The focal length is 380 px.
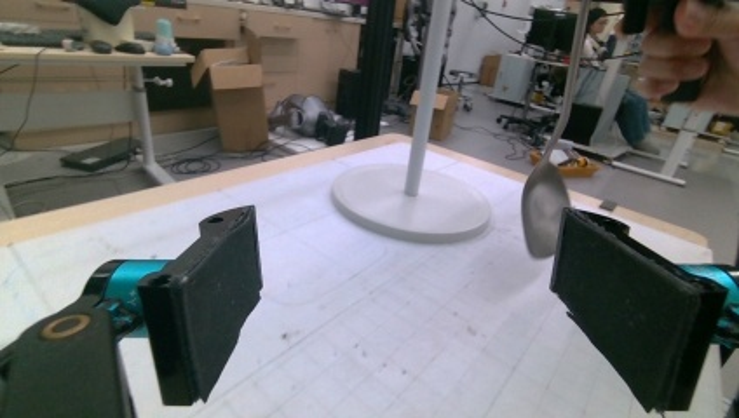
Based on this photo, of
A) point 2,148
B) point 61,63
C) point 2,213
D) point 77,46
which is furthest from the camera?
point 2,148

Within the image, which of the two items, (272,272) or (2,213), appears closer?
(272,272)

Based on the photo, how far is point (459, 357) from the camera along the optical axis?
0.908 ft

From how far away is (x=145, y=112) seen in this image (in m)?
1.797

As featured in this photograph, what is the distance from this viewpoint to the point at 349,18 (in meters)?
3.322

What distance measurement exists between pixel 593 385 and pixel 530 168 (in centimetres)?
269.7

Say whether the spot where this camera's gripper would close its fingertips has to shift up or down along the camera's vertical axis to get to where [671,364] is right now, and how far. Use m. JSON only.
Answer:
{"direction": "down", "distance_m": 0.018}

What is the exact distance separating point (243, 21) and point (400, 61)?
5.376 feet

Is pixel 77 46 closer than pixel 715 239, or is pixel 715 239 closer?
pixel 77 46

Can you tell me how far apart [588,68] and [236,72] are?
124.50 inches

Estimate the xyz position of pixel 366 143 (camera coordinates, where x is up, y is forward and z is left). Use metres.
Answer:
(0.127, 0.740, 0.006)

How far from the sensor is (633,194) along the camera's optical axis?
8.291 feet

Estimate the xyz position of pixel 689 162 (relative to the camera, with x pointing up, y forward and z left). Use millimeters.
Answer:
(426, 3463, -2950)

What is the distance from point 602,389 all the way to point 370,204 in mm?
287

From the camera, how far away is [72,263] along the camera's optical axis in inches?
12.56

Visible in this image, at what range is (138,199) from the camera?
431 millimetres

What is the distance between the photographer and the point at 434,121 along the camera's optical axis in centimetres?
301.3

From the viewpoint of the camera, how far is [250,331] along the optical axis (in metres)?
0.276

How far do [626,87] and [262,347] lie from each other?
410.4cm

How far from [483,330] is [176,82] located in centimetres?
261.7

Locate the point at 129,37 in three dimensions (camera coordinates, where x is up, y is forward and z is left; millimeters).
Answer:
(660, 1442, 922)

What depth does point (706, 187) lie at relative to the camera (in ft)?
9.347

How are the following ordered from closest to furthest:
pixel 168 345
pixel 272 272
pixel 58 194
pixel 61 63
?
1. pixel 168 345
2. pixel 272 272
3. pixel 61 63
4. pixel 58 194

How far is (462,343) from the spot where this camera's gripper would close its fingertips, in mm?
209

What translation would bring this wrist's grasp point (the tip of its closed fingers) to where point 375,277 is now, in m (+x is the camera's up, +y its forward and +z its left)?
(-0.056, 0.238, 0.004)

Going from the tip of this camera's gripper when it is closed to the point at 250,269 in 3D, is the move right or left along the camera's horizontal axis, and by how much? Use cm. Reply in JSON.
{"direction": "left", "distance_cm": 3.8}
